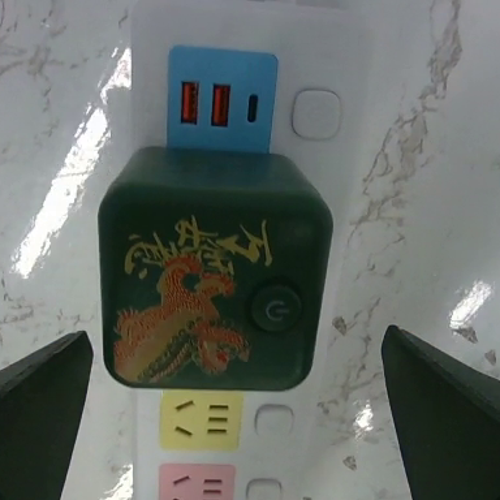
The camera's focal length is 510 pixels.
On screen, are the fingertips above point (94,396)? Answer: Yes
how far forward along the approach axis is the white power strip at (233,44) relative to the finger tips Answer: About 7.7 cm
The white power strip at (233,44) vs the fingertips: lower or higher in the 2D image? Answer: Higher
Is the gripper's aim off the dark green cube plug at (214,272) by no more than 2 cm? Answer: No
